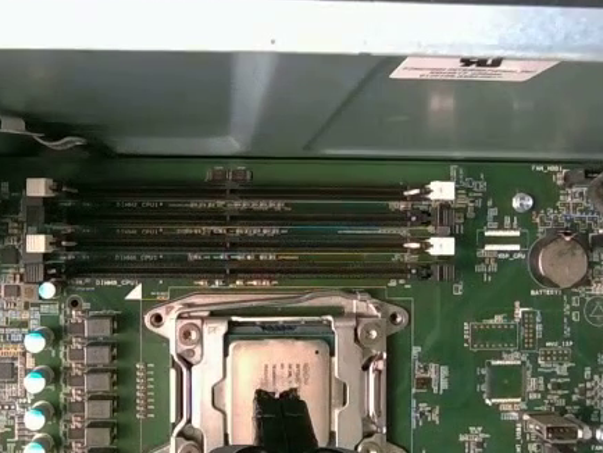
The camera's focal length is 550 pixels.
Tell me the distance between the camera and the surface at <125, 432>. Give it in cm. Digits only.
21.0
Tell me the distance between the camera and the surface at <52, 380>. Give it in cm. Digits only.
20.5
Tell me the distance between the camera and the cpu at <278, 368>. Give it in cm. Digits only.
21.1
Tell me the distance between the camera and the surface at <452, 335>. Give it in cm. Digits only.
22.9
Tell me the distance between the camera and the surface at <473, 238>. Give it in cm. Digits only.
23.1
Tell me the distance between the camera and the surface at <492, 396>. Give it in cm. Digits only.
23.1
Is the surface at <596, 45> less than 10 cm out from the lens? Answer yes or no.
yes
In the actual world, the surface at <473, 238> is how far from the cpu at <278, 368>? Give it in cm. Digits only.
9.5
